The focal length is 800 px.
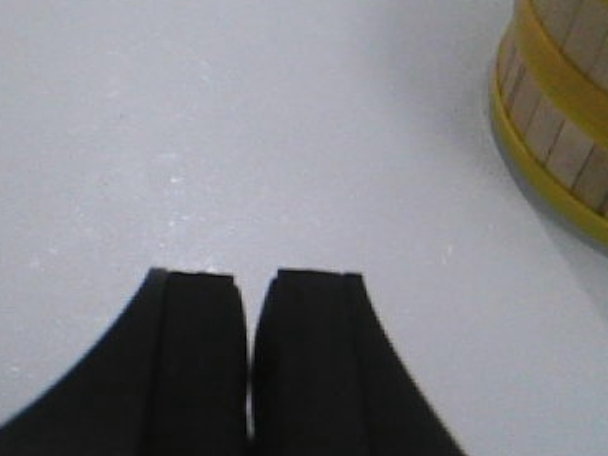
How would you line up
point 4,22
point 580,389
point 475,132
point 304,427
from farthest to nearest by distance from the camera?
point 4,22 > point 475,132 > point 580,389 > point 304,427

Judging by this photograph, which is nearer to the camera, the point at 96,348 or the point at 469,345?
the point at 96,348

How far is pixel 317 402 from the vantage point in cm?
9.0

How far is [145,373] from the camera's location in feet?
0.293

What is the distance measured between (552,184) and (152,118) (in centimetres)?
20.5

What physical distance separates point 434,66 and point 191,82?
140mm

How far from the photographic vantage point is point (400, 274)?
14.82 inches

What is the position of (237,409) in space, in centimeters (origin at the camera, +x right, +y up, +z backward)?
(-0.7, -1.9, -8.8)

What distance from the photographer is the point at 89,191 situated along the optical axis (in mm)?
392

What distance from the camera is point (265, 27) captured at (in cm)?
47.4

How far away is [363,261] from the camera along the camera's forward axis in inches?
14.93

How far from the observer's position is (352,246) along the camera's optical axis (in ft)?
1.259

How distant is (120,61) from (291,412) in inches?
15.44

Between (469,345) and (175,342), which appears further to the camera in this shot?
(469,345)

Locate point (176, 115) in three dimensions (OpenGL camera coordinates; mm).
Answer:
(-68, 60, -426)

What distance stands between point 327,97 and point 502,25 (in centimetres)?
12.7

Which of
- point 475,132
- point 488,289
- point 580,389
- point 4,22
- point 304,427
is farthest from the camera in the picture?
point 4,22

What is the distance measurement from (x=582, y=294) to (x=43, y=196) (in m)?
0.256

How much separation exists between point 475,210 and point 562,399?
0.319 ft

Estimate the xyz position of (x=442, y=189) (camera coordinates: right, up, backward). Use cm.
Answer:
(6.9, 2.0, -40.8)

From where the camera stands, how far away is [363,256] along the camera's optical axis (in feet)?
1.250

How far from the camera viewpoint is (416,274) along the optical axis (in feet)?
1.237

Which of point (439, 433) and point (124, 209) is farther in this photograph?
point (124, 209)
